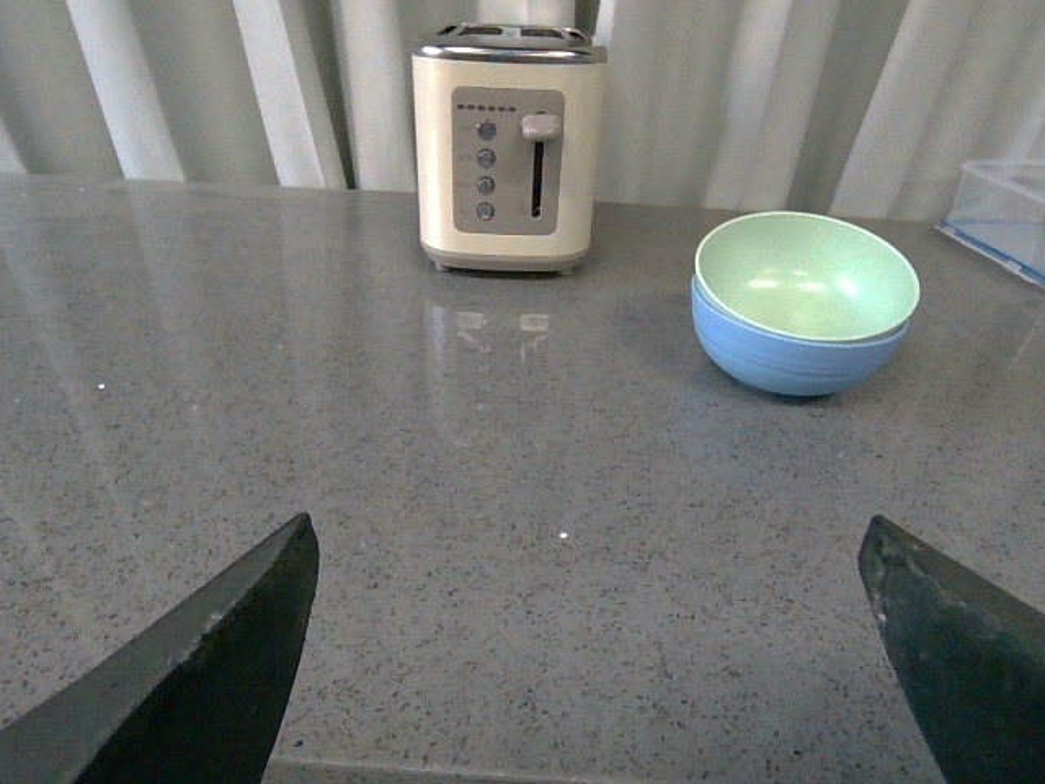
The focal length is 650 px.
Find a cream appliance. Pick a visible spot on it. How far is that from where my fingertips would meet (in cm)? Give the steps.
Where the fingertips would meet: at (579, 538), depth ≈ 10.2 cm
Cream appliance: at (506, 93), depth ≈ 48.2 cm
Forward = object depth − fingertip depth = 48.2 − 10.2 = 38.0 cm
Right of the fingertips ≈ -2.0 cm
Down from the fingertips ≈ -25.0 cm
Distance = √(forward² + right² + down²) = √(38.0² + (-2.0)² + (-25.0)²) = 45.5 cm
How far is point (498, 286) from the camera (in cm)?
56.7
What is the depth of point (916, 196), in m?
0.77
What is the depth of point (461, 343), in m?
0.47
